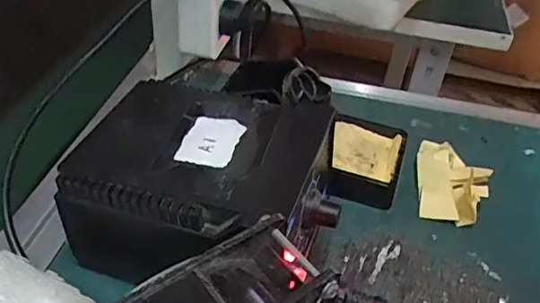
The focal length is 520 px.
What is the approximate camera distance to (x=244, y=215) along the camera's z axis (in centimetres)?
26.5

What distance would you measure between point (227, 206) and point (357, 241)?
0.134m

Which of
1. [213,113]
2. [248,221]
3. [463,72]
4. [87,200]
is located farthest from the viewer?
[463,72]

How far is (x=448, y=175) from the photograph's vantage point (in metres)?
0.415

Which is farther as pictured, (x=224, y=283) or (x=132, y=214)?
(x=132, y=214)

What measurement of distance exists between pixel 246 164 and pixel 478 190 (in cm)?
19.4

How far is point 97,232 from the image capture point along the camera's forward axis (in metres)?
0.307

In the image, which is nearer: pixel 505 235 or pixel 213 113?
pixel 213 113

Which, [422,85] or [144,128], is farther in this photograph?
[422,85]

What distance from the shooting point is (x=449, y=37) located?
24.39 inches

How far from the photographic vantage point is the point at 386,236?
1.220ft

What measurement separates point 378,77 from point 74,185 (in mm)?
584

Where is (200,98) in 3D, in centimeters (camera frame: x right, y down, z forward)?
(-4.5, -3.5, 33.9)

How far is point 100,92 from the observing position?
19.86 inches

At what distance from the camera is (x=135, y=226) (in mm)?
288

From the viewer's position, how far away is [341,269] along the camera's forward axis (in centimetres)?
35.6

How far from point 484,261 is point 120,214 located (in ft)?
0.808

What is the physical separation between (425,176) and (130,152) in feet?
0.749

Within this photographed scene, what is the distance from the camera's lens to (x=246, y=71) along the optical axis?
421 mm

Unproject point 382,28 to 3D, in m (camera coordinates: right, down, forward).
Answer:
(0.129, -0.142, 0.597)

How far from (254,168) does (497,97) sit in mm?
1755

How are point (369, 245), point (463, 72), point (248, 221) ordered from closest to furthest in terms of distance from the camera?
point (248, 221), point (369, 245), point (463, 72)

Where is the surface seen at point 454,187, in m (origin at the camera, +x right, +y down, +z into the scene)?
(0.144, 0.028, 0.406)
